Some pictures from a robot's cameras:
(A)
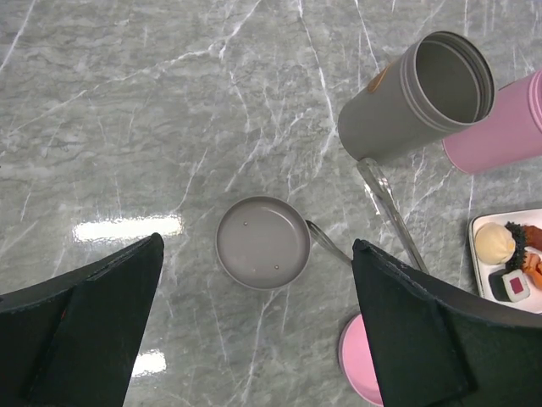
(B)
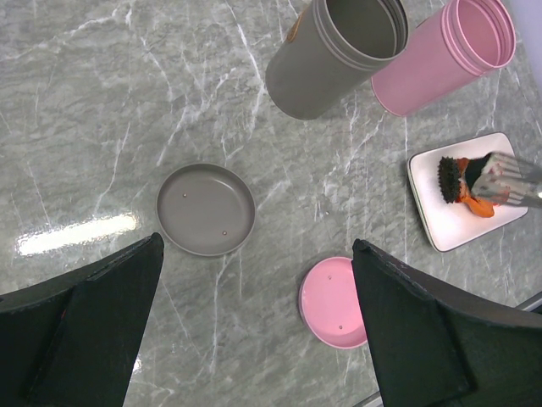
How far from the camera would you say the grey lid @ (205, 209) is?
15.5 inches
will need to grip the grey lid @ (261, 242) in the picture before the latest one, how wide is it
4.6 inches
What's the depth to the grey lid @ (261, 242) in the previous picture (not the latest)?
16.0 inches
